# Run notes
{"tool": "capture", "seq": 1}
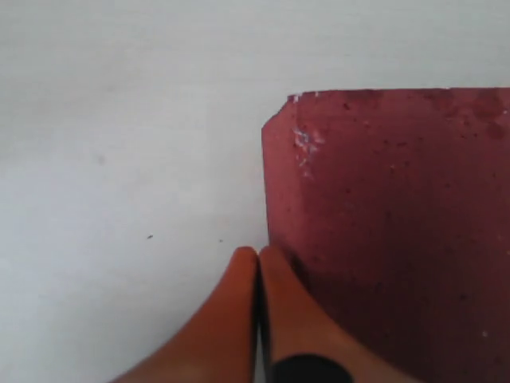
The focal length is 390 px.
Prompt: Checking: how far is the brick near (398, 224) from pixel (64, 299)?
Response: 112 mm

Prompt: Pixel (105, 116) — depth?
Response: 146 mm

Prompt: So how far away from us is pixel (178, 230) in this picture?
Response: 145 mm

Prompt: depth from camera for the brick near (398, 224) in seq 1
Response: 104 mm

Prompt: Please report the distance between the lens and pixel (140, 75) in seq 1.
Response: 150 mm

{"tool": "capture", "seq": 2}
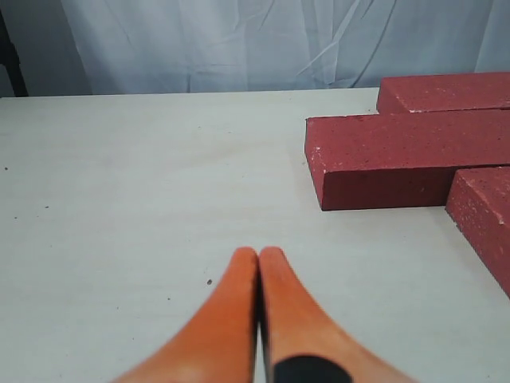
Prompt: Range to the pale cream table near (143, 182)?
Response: 455 mm

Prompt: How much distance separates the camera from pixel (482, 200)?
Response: 337 mm

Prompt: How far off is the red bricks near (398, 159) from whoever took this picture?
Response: 391 mm

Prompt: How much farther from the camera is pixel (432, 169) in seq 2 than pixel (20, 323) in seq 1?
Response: 248 mm

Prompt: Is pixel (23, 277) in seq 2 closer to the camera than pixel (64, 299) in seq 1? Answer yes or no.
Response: No

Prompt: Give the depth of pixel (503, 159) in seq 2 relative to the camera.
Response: 384 mm

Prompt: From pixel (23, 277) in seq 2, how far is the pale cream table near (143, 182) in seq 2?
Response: 156 mm

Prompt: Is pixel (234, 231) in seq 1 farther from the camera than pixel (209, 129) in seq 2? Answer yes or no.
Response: No

